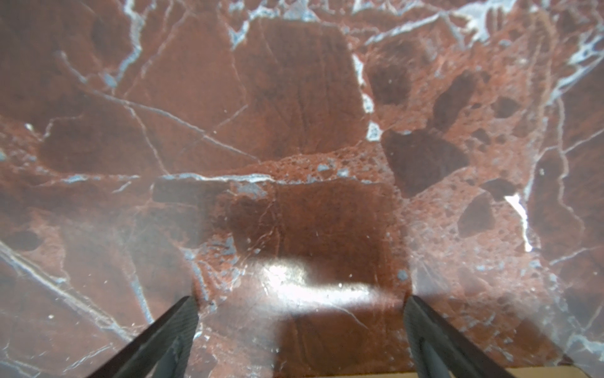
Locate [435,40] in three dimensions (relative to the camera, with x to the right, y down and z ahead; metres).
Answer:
(0.044, -0.045, 0.069)

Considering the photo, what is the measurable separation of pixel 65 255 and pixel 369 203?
13.2cm

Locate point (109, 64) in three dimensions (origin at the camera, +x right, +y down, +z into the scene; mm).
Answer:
(-65, -40, 72)

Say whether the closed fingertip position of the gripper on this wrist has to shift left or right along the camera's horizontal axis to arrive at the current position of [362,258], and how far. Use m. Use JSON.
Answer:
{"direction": "right", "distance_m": 0.027}

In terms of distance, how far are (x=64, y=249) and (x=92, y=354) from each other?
0.057m

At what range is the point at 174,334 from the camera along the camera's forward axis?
0.079 m

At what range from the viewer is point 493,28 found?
6.8 cm

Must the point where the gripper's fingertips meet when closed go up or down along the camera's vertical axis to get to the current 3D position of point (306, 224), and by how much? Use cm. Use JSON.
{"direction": "up", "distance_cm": 3.7}

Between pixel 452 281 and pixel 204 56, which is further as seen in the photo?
pixel 452 281

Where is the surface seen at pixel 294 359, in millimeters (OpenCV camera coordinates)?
(-3, 80, 106)

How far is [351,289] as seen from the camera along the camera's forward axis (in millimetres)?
95

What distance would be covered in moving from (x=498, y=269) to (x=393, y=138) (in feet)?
0.237

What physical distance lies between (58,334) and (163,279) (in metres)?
0.066

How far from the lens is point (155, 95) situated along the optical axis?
7.5 cm

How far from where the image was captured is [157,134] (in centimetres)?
7.8

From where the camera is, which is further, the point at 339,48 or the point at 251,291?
the point at 251,291

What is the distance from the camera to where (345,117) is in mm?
76

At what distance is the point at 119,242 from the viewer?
9.1 centimetres

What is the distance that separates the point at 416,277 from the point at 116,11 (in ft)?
0.471

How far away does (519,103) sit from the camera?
0.073 m

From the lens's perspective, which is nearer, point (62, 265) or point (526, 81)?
point (526, 81)

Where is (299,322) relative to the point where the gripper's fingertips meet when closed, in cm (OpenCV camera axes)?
(0.0, 0.8, 0.6)

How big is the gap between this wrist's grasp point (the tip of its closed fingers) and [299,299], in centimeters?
0.4

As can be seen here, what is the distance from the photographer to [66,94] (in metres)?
0.075
